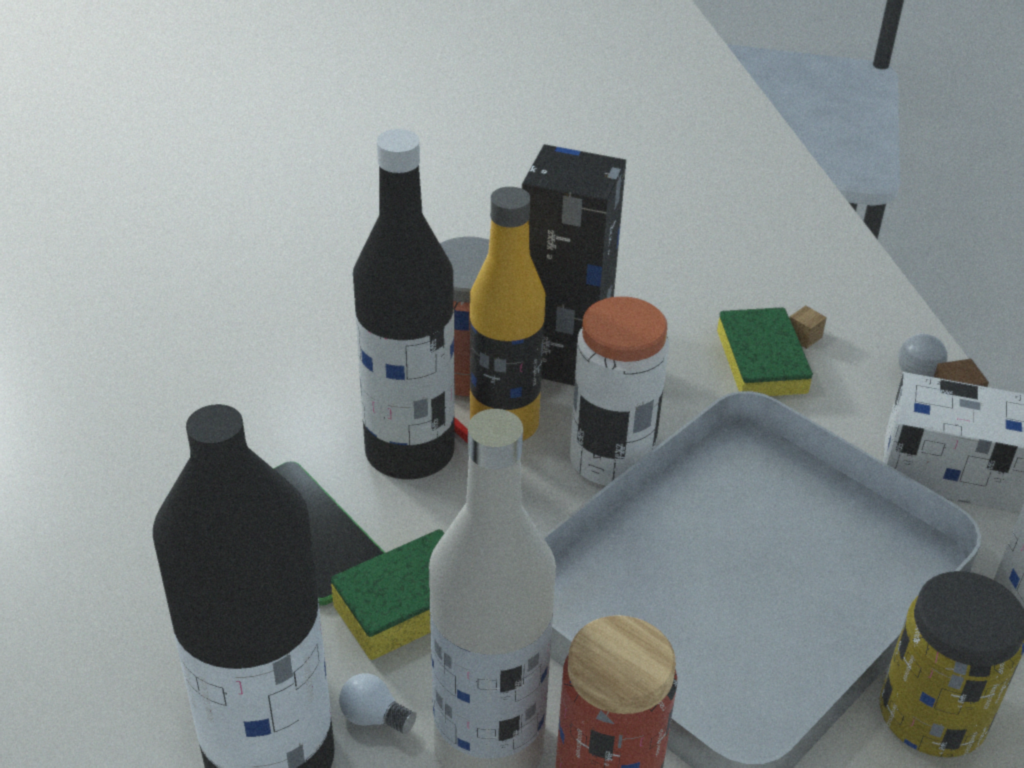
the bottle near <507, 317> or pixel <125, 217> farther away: Pixel <125, 217>
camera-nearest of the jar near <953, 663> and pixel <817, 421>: The jar near <953, 663>
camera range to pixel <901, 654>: 0.924 metres
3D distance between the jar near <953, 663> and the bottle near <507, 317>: 0.416 metres
